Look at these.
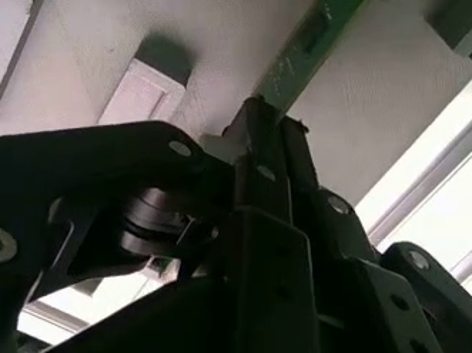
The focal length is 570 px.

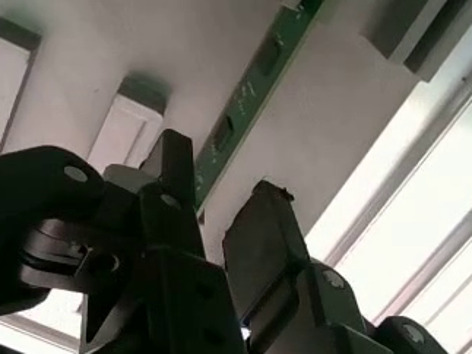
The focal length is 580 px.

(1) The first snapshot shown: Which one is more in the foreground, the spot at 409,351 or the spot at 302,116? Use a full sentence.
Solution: Of the spot at 409,351 and the spot at 302,116, the one in front from the camera's view is the spot at 409,351.
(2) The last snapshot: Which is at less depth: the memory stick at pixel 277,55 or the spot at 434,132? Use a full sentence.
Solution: Out of the memory stick at pixel 277,55 and the spot at 434,132, closest to the camera is the memory stick at pixel 277,55.
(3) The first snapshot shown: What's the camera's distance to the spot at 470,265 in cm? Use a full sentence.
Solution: The range from the camera to the spot at 470,265 is 22.0 centimeters.
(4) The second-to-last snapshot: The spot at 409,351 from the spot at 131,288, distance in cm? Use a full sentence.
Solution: The spot at 409,351 and the spot at 131,288 are 16.4 centimeters apart.
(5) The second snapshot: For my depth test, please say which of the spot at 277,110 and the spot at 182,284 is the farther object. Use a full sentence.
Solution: Out of the spot at 277,110 and the spot at 182,284, the one further from the camera is the spot at 277,110.
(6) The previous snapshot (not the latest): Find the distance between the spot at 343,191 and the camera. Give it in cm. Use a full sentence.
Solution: The camera depth at the spot at 343,191 is 19.4 centimeters.
